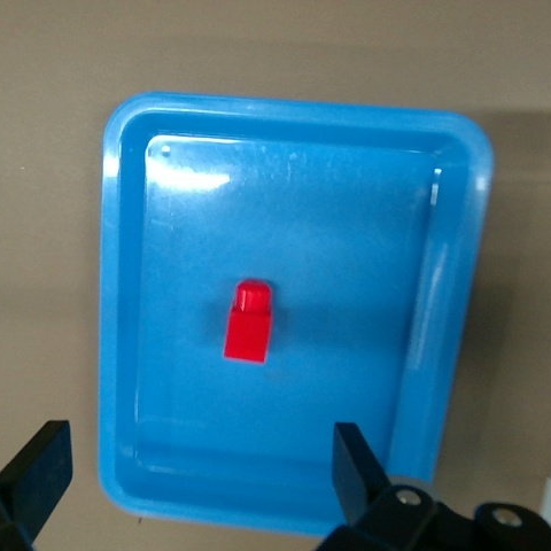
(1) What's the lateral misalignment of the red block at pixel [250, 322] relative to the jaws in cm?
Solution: right: 2.4 cm
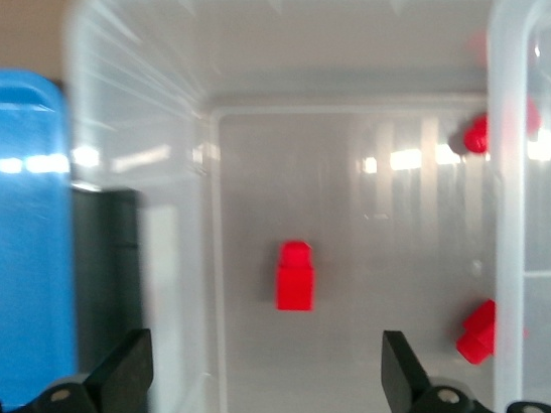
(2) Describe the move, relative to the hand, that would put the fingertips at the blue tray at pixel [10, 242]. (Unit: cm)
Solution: left: 25.0 cm; up: 1.1 cm; forward: 19.5 cm
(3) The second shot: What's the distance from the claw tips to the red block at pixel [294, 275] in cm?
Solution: roughly 16.8 cm
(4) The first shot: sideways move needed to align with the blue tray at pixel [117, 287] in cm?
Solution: left: 7.3 cm
